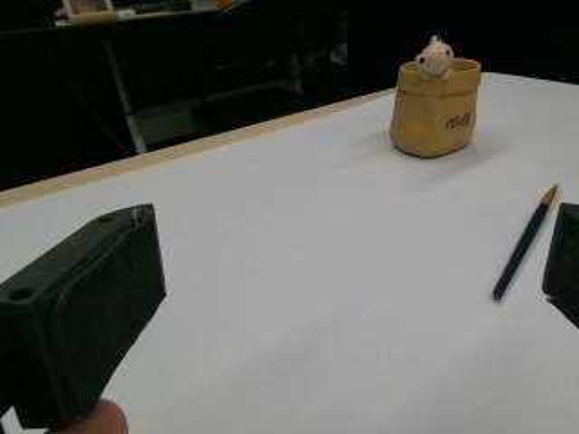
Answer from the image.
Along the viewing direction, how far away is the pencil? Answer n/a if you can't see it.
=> ~9.3 in.
